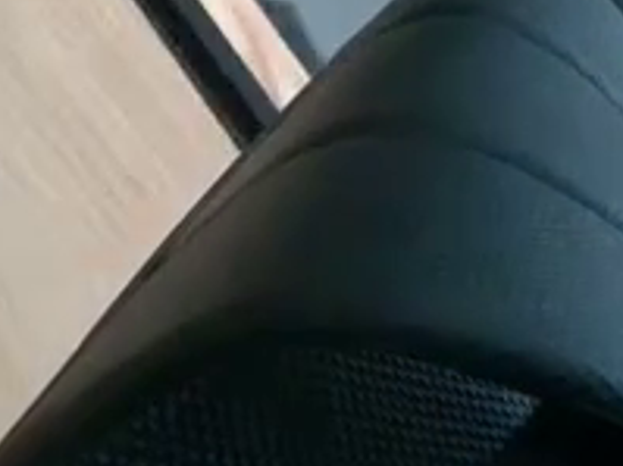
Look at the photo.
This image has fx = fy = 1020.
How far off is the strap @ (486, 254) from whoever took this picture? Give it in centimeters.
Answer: about 7.9 cm
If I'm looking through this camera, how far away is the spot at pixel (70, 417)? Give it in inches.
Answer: about 3.3 in
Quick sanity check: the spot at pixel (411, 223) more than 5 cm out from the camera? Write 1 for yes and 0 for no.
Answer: 1
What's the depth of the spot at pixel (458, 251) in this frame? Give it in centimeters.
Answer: about 7.9 cm
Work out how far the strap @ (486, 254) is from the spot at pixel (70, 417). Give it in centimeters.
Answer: about 3.3 cm
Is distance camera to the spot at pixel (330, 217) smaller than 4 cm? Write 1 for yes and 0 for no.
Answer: 0
